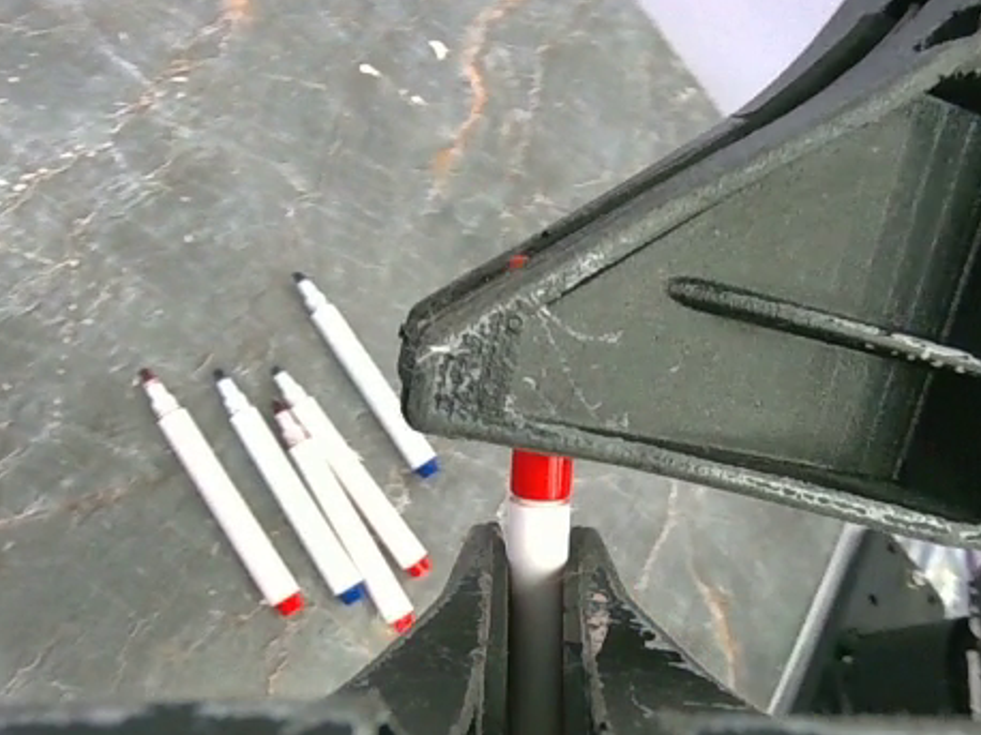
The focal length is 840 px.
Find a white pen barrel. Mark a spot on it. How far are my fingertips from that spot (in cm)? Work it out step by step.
Where the fingertips would meet: at (539, 546), depth ≈ 14.9 cm
White pen barrel: at (251, 545), depth ≈ 25.4 cm
Forward = object depth - fingertip depth = 25.4 - 14.9 = 10.5 cm
Right of the fingertips ≈ -9.0 cm
Down from the fingertips ≈ 1.4 cm
Distance = √(forward² + right² + down²) = √(10.5² + (-9.0)² + 1.4²) = 13.9 cm
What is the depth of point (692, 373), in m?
0.111
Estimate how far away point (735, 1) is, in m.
0.526
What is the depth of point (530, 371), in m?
0.104
